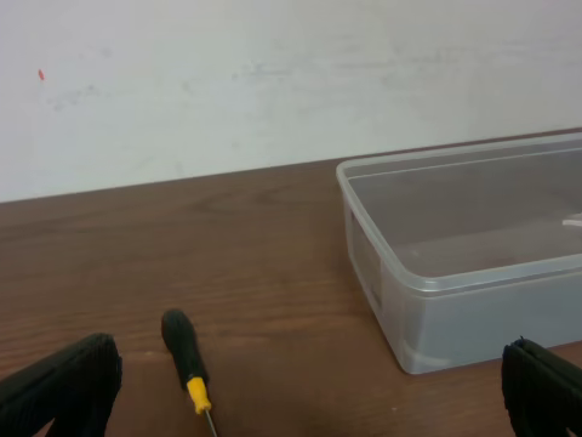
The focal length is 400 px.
Query: How far across, left or right, is the container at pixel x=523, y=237 from the jaws in metres?
Result: 0.226 metres right.
Query: Depth reading at the container in metres?
Result: 0.419 metres.
